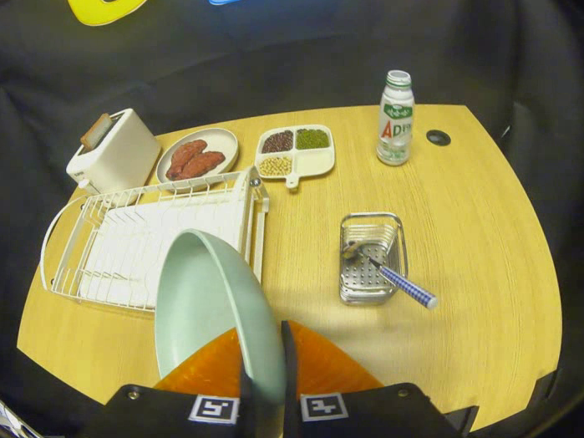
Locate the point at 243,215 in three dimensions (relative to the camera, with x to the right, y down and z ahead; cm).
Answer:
(-6.7, -0.6, 37.5)

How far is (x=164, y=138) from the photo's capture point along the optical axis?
0.702 metres

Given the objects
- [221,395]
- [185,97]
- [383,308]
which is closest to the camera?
[221,395]

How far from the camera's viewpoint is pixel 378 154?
1.612 ft

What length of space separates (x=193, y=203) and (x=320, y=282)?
0.289 metres

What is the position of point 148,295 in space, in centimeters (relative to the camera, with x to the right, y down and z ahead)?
(-24.1, 15.0, 40.2)

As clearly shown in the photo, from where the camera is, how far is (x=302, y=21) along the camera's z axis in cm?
48.8

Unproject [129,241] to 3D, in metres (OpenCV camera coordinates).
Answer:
(-0.322, 0.051, 0.474)

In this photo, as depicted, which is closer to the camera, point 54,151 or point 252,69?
point 252,69

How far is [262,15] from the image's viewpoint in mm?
470

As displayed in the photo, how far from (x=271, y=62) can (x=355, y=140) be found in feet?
1.080

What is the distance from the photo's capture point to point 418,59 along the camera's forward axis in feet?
1.809

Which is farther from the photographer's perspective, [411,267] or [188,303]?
[411,267]

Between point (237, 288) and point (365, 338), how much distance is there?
0.887 feet

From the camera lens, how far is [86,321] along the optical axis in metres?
0.392

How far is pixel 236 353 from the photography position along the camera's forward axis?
4.07 inches

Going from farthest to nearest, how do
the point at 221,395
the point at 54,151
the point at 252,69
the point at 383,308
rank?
1. the point at 54,151
2. the point at 252,69
3. the point at 383,308
4. the point at 221,395

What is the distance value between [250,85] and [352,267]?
0.607 m

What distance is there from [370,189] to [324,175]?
0.092 metres

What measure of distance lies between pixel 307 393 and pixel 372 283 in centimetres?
27.1

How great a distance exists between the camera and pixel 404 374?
0.269 meters

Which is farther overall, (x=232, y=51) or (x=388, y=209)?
(x=232, y=51)

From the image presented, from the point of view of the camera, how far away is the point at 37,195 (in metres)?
0.689
